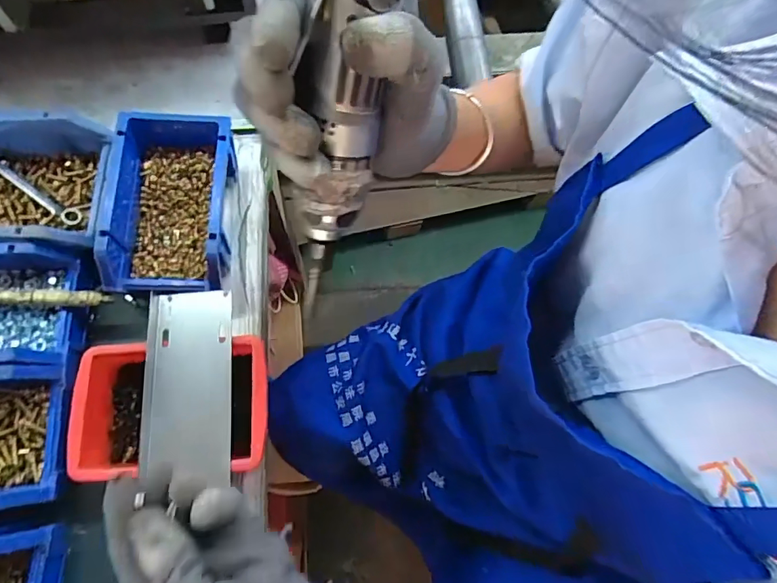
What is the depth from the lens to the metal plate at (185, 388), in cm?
36.4
